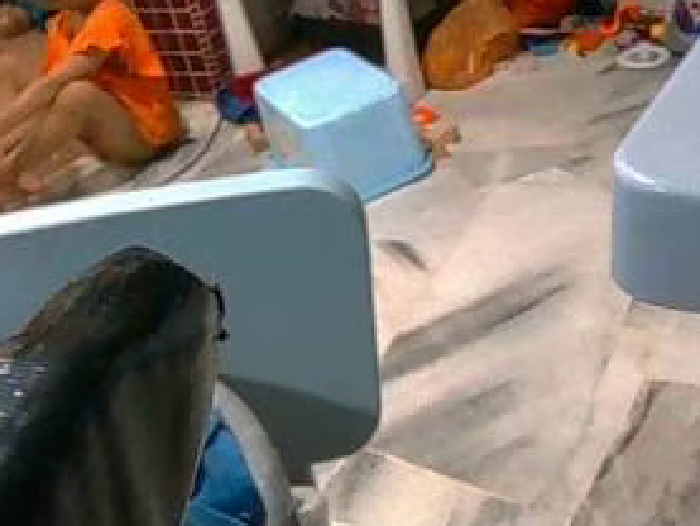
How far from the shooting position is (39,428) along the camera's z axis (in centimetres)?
7.0

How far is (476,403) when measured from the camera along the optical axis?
126.2 centimetres

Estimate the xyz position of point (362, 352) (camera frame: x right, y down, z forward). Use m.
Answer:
(0.008, 0.050, 0.572)

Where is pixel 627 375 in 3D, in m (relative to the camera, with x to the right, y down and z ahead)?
(0.345, 0.140, 1.238)

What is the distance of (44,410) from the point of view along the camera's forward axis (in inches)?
2.83

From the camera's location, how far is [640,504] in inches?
42.42

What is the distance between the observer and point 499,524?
1105mm

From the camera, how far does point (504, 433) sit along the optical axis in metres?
1.211

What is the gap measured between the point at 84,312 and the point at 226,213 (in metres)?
0.462

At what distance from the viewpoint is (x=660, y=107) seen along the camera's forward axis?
311mm

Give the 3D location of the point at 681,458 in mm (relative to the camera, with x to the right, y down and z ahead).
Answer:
(371, 220, 1111)

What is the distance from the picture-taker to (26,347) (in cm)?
8.1

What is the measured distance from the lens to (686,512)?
105.3cm
